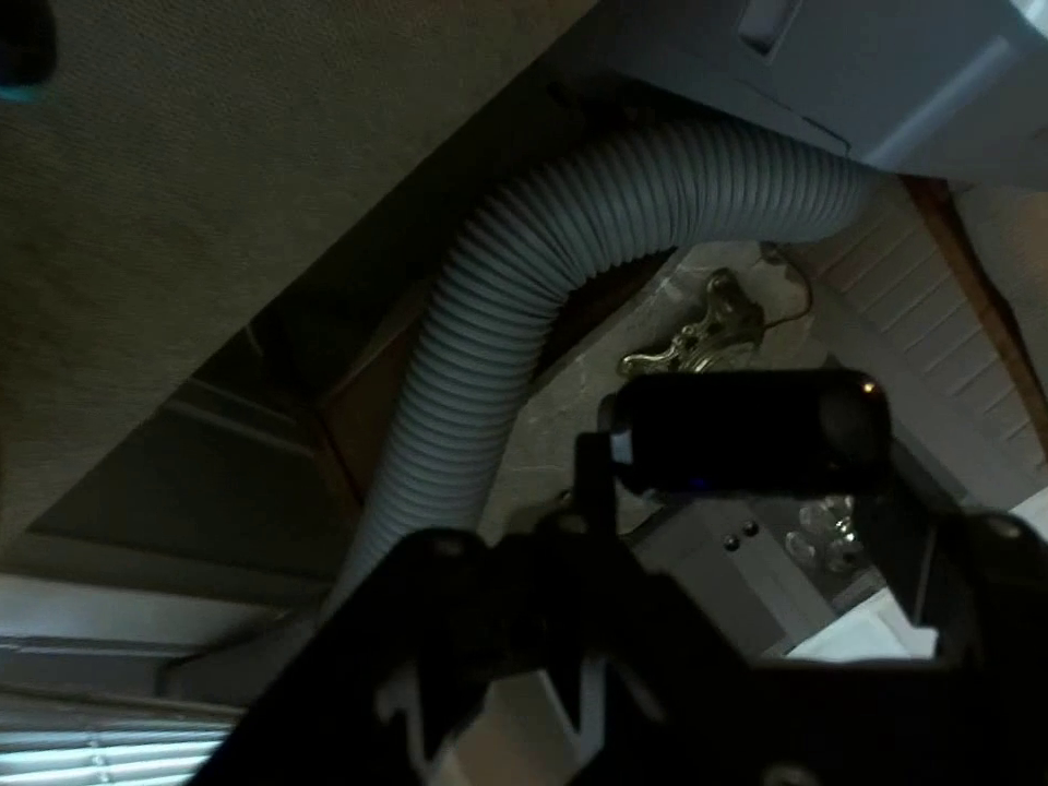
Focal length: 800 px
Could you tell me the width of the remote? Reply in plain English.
Around 2.4 centimeters, I'd say.

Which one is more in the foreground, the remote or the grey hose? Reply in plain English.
The remote.

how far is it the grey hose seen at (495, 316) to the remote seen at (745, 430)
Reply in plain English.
~61.4 centimeters

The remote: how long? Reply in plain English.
Around 5.3 centimeters, longest side.

